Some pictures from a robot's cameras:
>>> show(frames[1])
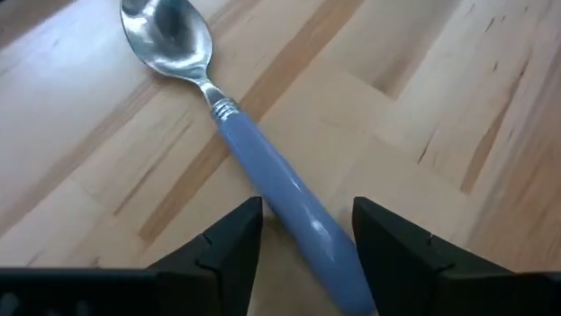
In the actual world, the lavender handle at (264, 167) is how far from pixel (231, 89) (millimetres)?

About 44 mm.

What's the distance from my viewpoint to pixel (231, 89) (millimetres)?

Roughly 132 mm.

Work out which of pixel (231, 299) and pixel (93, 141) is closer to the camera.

It looks like pixel (231, 299) is nearer.

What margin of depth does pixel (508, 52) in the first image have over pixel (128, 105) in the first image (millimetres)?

Looks like 23 mm.

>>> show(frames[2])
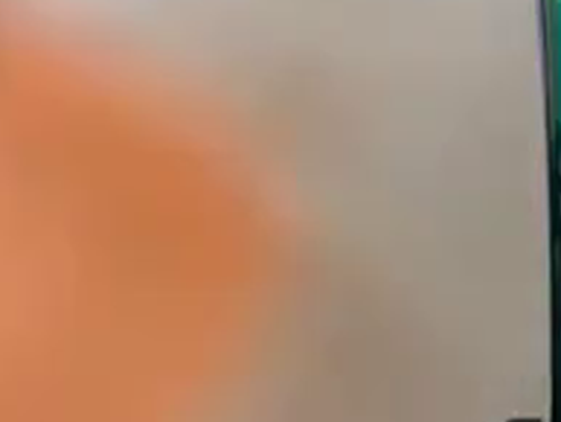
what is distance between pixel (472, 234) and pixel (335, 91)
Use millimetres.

Close to 42 mm.

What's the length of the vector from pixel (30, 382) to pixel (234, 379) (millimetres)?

I get 46 mm.

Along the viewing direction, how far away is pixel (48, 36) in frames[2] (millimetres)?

Roughly 226 mm.

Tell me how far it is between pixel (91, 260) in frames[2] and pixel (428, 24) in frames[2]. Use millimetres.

About 89 mm apart.

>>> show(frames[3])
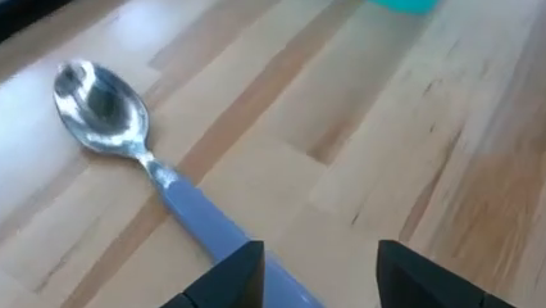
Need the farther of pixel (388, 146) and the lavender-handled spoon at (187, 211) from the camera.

Pixel (388, 146) lies farther out.

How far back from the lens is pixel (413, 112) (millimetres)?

Pixel (413, 112) sits about 219 mm away.

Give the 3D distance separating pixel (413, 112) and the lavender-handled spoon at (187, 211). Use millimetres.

About 129 mm apart.

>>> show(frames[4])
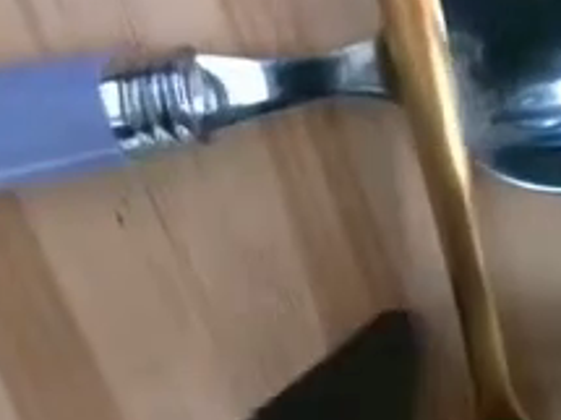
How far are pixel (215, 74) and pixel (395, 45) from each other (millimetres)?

That's roughly 23 mm.

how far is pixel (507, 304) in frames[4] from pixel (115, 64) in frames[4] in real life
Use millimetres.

I'd say 58 mm.

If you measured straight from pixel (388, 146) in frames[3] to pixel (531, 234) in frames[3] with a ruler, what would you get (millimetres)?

Somewhere around 74 mm.

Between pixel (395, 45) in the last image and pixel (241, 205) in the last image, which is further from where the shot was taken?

Pixel (241, 205) in the last image, by depth.

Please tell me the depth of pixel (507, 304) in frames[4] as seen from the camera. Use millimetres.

I'd say 110 mm.

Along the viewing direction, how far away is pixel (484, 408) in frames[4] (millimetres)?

103 mm.

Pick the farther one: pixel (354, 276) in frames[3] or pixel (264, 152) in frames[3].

I'd go with pixel (264, 152) in frames[3].

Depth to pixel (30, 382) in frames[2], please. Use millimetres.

That's 221 mm.

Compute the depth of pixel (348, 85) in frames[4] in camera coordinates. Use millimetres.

Pixel (348, 85) in frames[4] sits about 101 mm away.

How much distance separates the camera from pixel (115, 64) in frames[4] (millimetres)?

The camera is 109 mm from pixel (115, 64) in frames[4].

